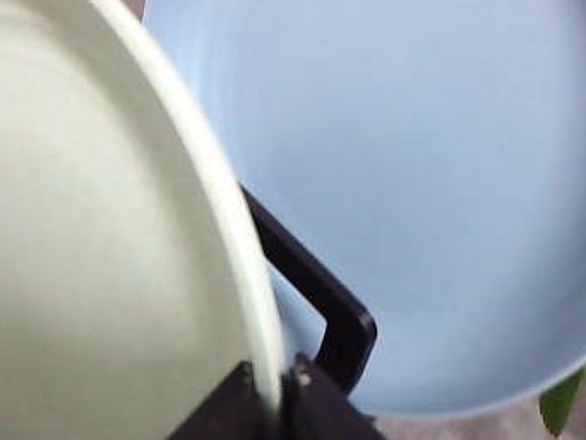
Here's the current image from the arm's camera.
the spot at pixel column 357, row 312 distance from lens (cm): 23.0
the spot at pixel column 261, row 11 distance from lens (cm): 28.1
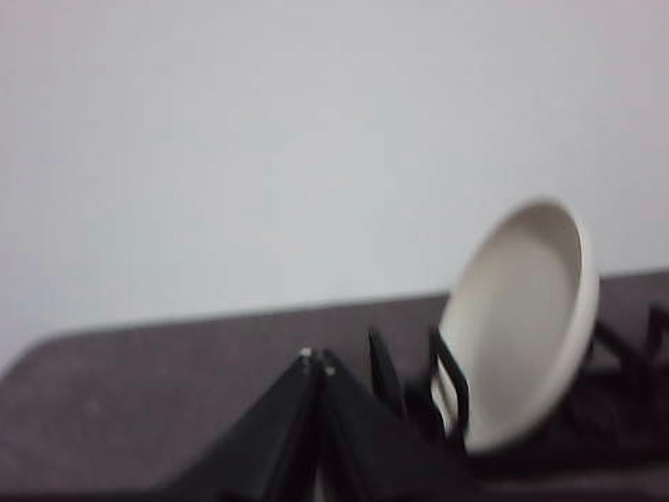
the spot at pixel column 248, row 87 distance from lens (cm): 75.1
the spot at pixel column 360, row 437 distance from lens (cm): 9.3
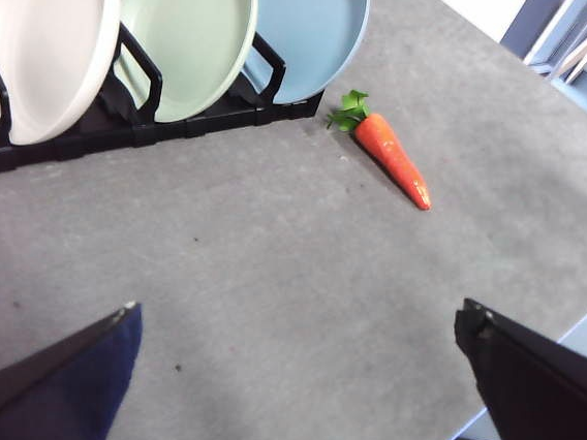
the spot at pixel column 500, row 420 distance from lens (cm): 11.1
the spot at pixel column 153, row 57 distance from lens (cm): 51.5
